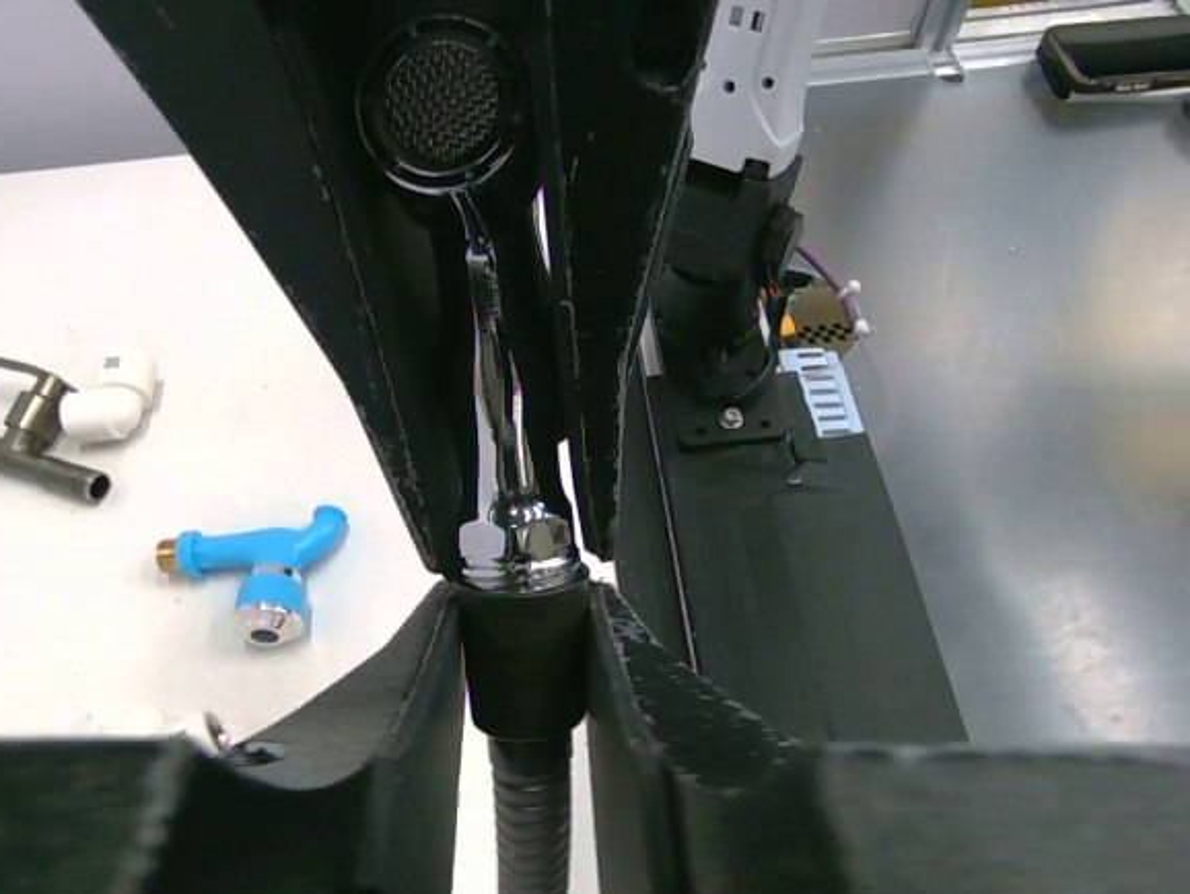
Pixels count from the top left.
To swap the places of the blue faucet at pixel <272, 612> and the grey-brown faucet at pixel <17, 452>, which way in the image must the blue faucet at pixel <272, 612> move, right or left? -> Left
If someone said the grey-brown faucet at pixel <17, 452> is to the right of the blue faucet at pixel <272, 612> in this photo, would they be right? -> No
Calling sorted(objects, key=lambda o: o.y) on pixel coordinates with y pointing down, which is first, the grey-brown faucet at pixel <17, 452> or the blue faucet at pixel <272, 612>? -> The grey-brown faucet
